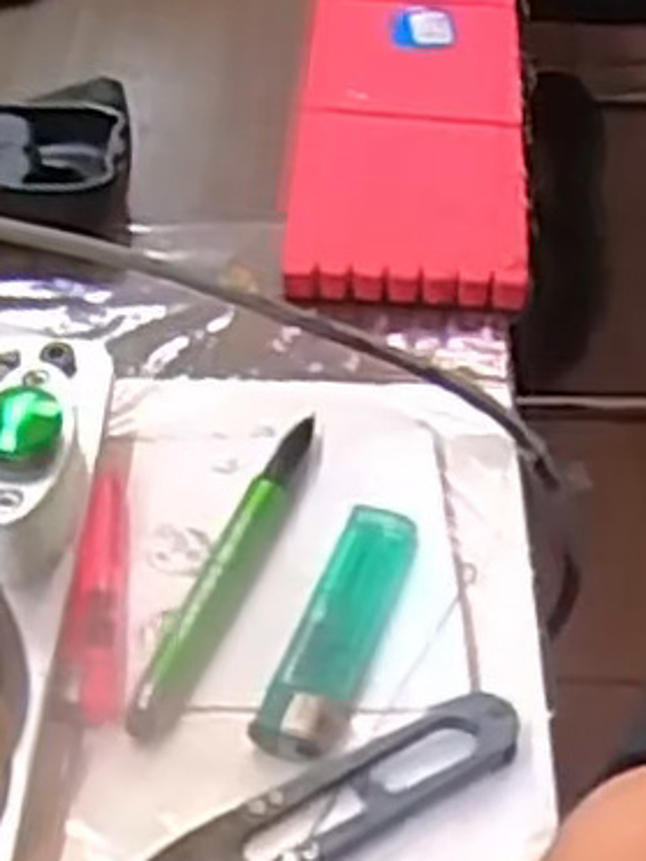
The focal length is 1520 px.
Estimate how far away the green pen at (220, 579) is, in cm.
42.2
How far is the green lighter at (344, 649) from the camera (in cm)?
40.1
